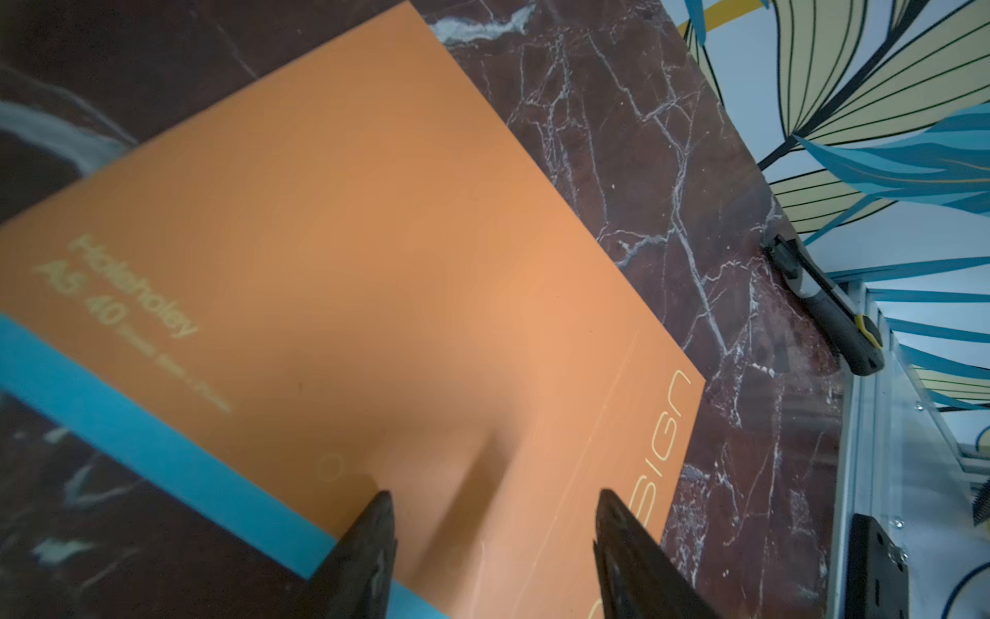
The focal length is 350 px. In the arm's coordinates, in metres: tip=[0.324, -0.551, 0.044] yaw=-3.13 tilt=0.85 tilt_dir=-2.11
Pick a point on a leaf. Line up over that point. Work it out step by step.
Leaf: at (885, 112)
Where the gripper would land: (462, 487)
Gap right in the image ≈ 0.325 m
Gap up in the image ≈ 0.222 m
Image right, in the arm's axes = (cos(yaw), sin(yaw)) = (cos(-3.13), sin(-3.13)) = (-1.000, -0.012)
Image up, in the arm's axes = (-sin(yaw), cos(yaw)) = (0.012, -1.000)
Move = gap right * image right + gap up * image up = 0.325 * (-1.000, -0.012) + 0.222 * (0.012, -1.000) = (-0.322, -0.226) m
Target = tip + move = (0.324, -0.551) + (-0.322, -0.226) = (0.002, -0.777) m
Length of the move = sqrt((-0.322)^2 + (-0.226)^2) = 0.393 m
Lined up before moving (within 0.02 m)? 0.393 >= 0.02, so no
